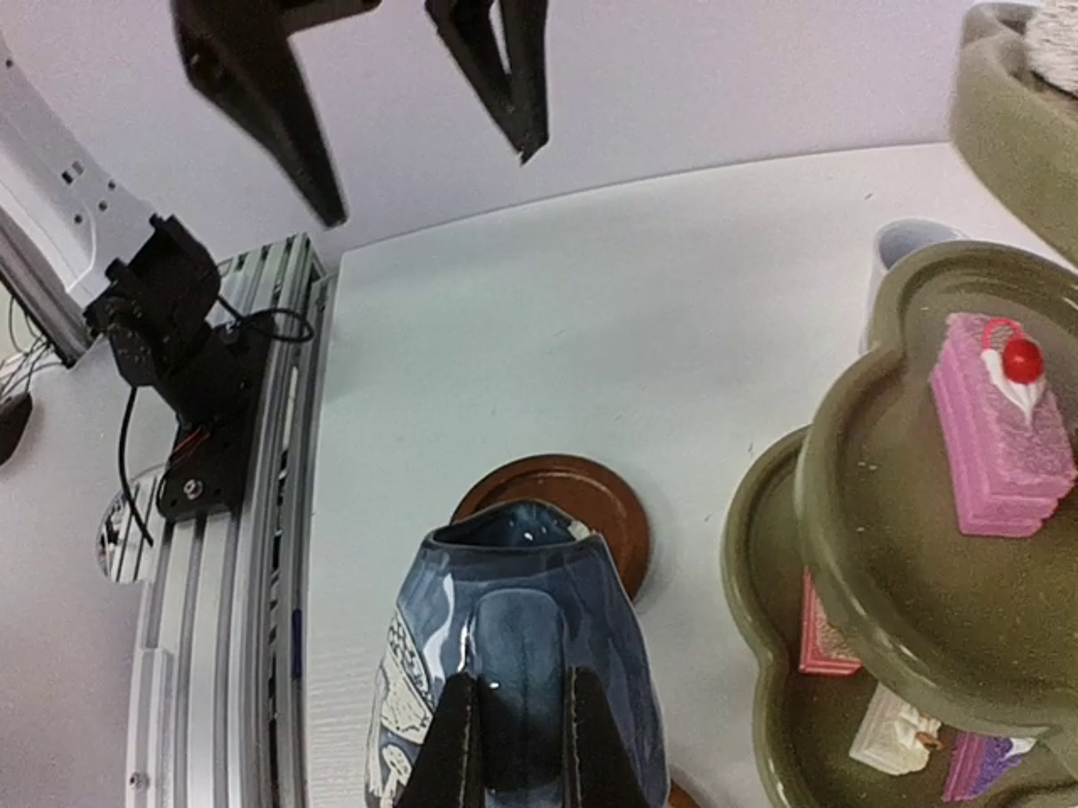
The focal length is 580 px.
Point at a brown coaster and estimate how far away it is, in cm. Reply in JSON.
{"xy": [578, 487], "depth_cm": 31.8}
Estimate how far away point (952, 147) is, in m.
0.502
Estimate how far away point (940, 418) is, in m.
0.164
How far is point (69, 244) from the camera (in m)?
0.253
